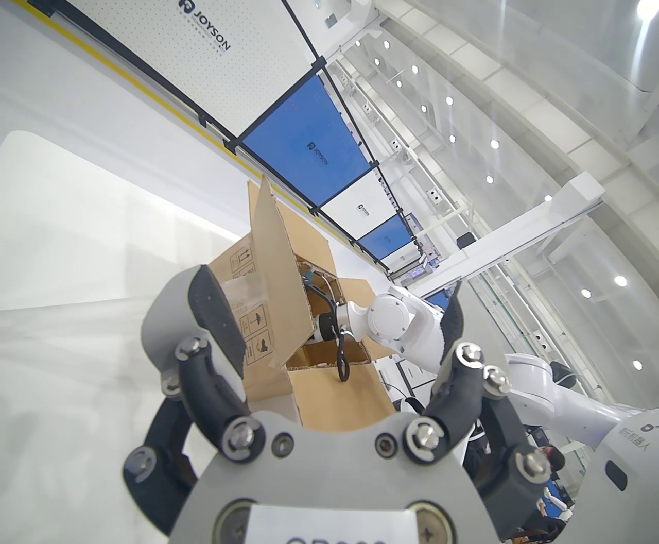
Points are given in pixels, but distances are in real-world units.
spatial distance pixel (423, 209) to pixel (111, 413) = 699 centimetres
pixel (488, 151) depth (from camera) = 546 centimetres
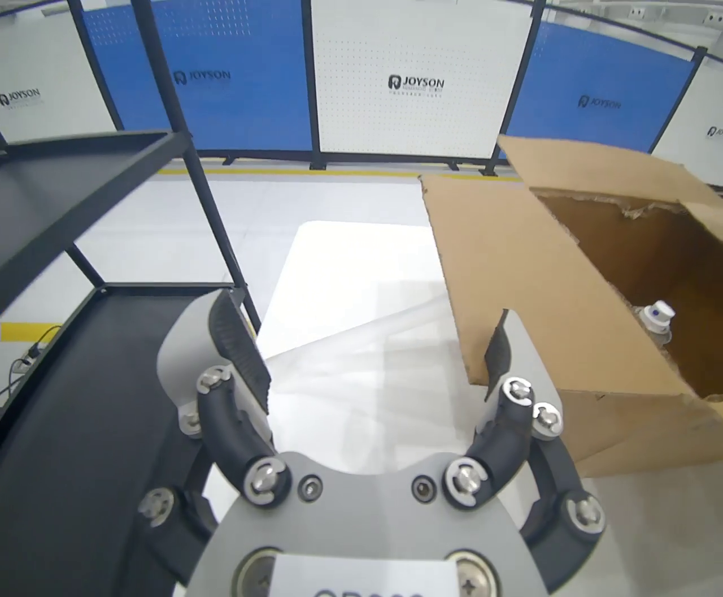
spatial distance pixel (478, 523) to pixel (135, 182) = 46 centimetres
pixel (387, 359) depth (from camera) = 32 centimetres
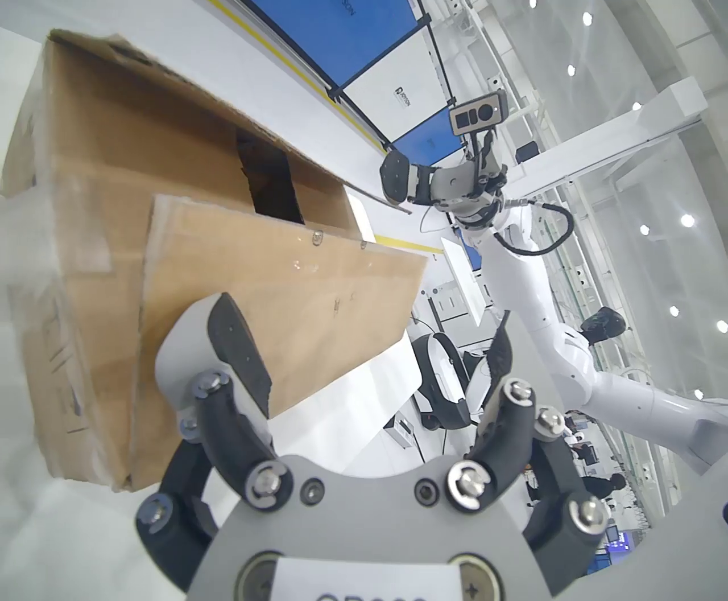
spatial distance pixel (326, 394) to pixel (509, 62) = 706 centimetres
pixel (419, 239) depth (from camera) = 382 centimetres
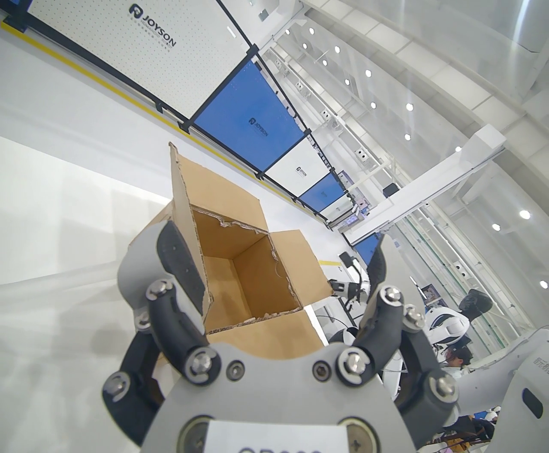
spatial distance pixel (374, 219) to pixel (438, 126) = 275 centimetres
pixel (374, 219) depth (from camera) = 537 centimetres
